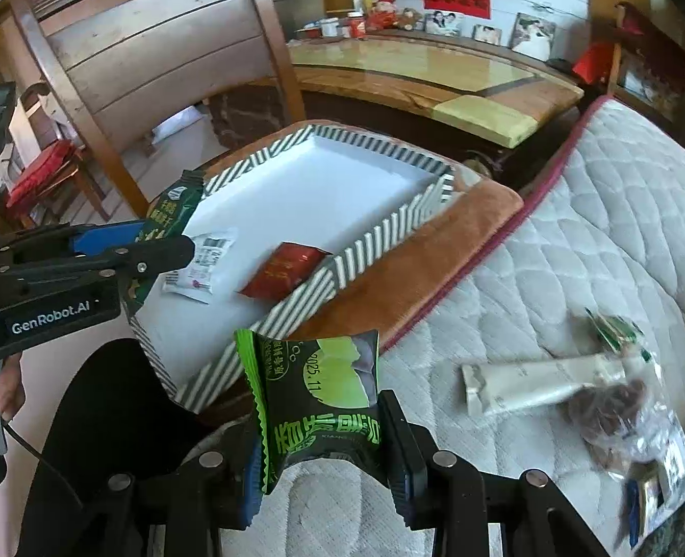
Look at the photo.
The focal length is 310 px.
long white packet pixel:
(537, 381)
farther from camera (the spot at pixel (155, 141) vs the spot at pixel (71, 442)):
the spot at pixel (155, 141)
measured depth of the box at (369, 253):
26 centimetres
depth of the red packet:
25 centimetres
